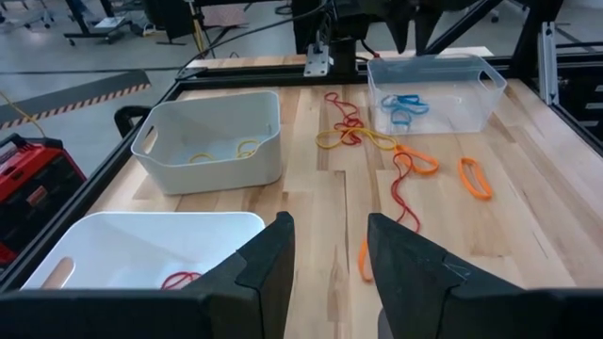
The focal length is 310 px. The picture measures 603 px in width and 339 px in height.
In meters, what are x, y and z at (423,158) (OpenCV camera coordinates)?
(0.176, -0.020, 0.450)

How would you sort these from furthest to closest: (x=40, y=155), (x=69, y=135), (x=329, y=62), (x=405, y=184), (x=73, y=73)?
(x=73, y=73)
(x=69, y=135)
(x=40, y=155)
(x=329, y=62)
(x=405, y=184)

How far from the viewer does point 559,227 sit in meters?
0.347

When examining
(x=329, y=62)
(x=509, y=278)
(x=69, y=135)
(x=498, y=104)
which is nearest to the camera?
(x=509, y=278)

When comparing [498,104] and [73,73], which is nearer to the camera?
[498,104]

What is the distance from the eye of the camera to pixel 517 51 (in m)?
0.595

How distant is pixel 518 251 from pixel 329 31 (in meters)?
0.486

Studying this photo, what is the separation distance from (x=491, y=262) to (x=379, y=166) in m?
0.187

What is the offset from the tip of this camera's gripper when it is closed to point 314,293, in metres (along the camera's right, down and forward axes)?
(0.000, 0.104, 0.201)

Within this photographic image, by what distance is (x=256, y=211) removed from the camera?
400mm

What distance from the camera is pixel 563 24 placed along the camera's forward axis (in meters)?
3.109

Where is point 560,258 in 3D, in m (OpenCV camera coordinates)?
(0.269, 0.091, 0.318)

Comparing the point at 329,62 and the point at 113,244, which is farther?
the point at 329,62

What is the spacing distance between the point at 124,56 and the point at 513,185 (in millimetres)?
3978

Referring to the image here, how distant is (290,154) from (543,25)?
0.520m

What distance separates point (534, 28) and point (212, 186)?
0.640 metres

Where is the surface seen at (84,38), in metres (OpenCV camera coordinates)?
(-2.792, -1.707, 3.834)

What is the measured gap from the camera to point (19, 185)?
1301mm

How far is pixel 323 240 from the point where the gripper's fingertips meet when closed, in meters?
0.256

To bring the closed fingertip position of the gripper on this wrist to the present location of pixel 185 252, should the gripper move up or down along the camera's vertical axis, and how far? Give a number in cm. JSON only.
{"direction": "down", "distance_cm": 6.9}

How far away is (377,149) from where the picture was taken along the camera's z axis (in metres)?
0.479

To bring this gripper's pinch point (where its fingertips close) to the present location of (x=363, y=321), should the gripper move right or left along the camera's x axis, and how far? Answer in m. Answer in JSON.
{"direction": "right", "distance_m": 0.046}

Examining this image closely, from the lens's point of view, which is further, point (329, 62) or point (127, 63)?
point (127, 63)

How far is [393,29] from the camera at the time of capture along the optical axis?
1.505ft

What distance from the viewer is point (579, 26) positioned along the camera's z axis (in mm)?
3036

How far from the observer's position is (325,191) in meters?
0.417

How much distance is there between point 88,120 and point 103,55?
5.121 ft
